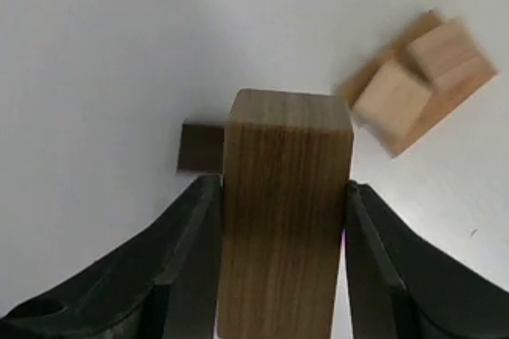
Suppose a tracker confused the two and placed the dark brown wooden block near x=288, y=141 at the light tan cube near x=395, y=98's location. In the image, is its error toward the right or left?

right

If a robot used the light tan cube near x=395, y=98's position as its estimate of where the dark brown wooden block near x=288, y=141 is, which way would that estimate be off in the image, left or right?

right

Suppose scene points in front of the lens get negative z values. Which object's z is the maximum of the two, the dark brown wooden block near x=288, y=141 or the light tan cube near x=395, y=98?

the dark brown wooden block

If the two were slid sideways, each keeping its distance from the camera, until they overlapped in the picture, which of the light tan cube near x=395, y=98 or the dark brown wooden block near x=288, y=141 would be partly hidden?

the light tan cube

